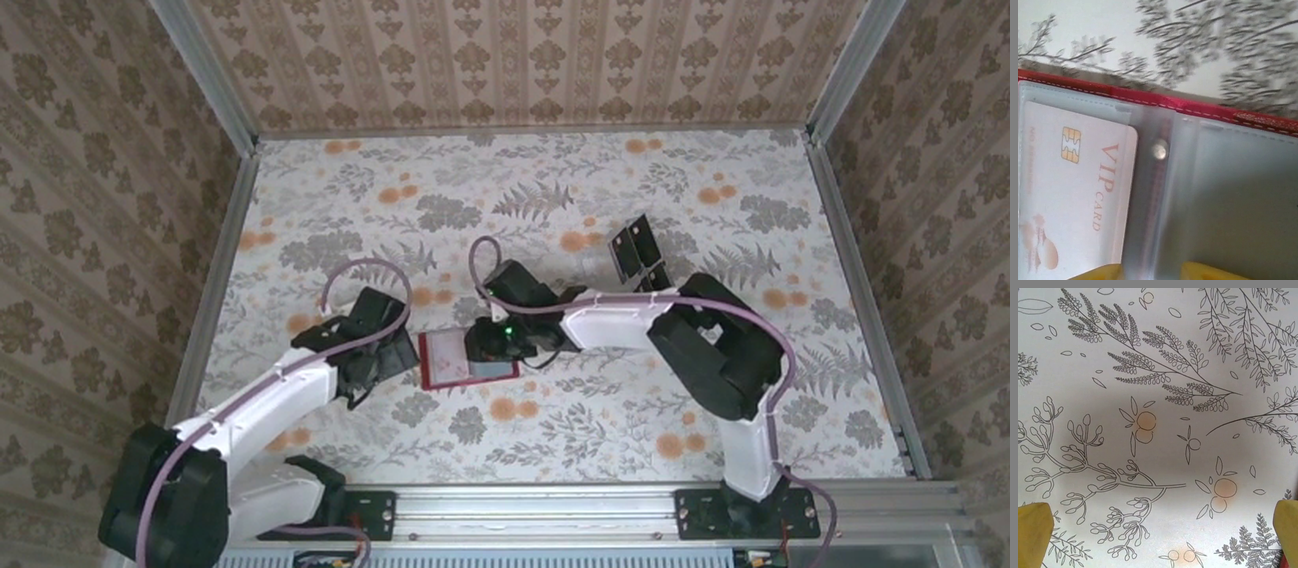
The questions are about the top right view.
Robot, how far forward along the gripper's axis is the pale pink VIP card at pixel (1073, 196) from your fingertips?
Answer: 0.034 m
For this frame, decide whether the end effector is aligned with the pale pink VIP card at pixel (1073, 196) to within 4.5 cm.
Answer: yes
